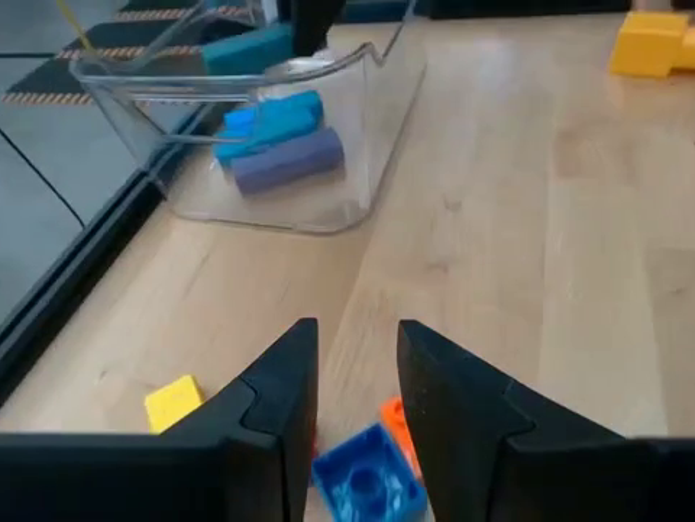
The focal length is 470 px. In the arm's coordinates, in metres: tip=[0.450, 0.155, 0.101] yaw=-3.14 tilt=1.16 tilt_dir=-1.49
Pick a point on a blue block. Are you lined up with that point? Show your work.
Blue block: pixel (358, 467)
Where the gripper would land if it went straight down: (385, 485)
Error right in the picture ≈ -0.009 m
Error up in the picture ≈ 0.007 m
Picture right, in the arm's axes = (cos(yaw), sin(yaw)) = (cos(-3.14), sin(-3.14)) = (-1.000, -0.002)
Picture up, in the arm's axes = (-sin(yaw), cos(yaw)) = (0.002, -1.000)
Move = error right · picture right + error up · picture up = -0.009 · (-1.000, -0.002) + 0.007 · (0.002, -1.000) = (0.009, -0.007) m
Goal = tip + move = (0.450, 0.155) + (0.009, -0.007) = (0.459, 0.148) m
Distance to move = √(0.009² + (-0.007)²) = 0.011 m
Lined up (within 0.02 m)? 0.011 < 0.02, so yes
